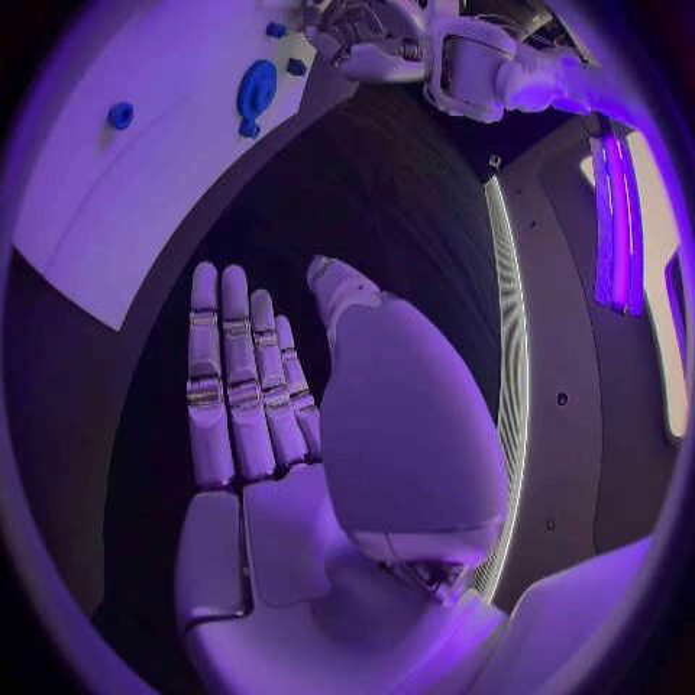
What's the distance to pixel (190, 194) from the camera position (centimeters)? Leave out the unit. 15.4
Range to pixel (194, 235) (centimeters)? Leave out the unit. 20.8
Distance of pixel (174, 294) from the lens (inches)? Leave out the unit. 8.4
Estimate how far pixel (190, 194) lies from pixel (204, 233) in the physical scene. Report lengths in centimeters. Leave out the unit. 8.9
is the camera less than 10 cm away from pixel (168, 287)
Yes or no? no
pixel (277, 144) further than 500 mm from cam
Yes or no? no
